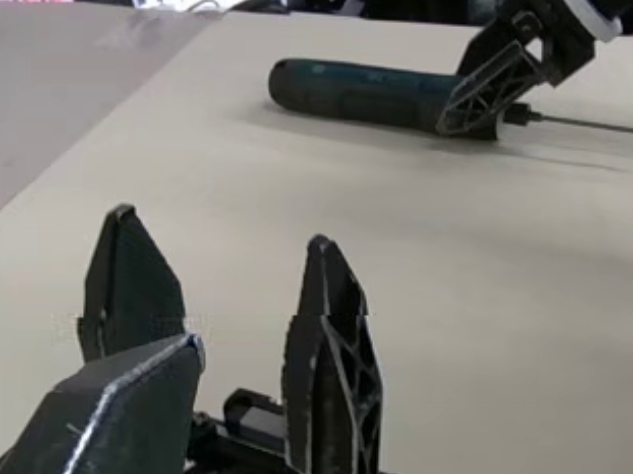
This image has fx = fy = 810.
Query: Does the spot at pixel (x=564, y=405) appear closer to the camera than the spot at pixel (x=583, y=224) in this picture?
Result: Yep
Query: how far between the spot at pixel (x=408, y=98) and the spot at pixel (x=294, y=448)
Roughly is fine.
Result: Measured in 3D, the distance from the spot at pixel (x=408, y=98) to the spot at pixel (x=294, y=448) is 373mm.
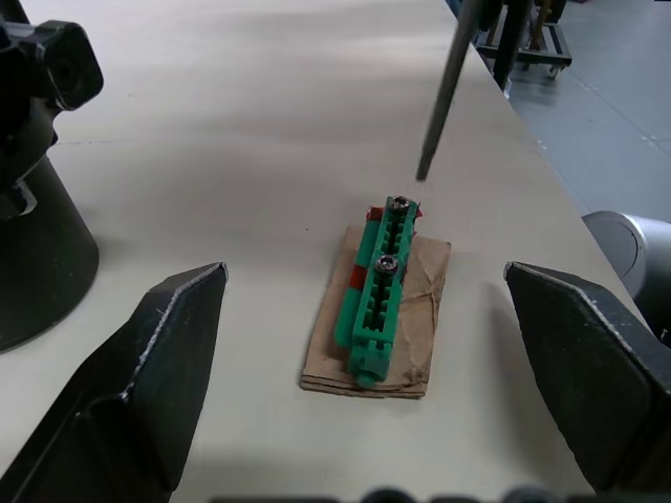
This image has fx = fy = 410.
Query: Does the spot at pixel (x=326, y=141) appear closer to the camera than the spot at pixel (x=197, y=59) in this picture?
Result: Yep
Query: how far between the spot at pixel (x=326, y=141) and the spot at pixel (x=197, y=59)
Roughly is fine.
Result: Measured in 3D, the distance from the spot at pixel (x=326, y=141) to the spot at pixel (x=197, y=59) is 96mm.
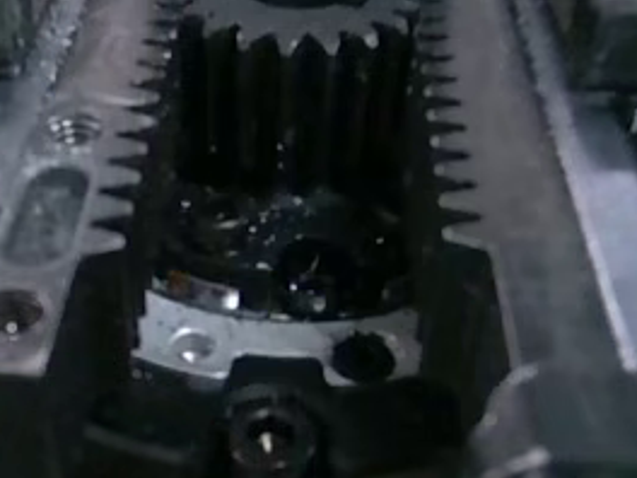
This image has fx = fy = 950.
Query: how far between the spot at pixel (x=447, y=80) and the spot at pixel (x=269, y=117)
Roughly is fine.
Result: Measured in 3D, the distance from the spot at pixel (x=447, y=80) to the spot at pixel (x=269, y=117) is 14mm.
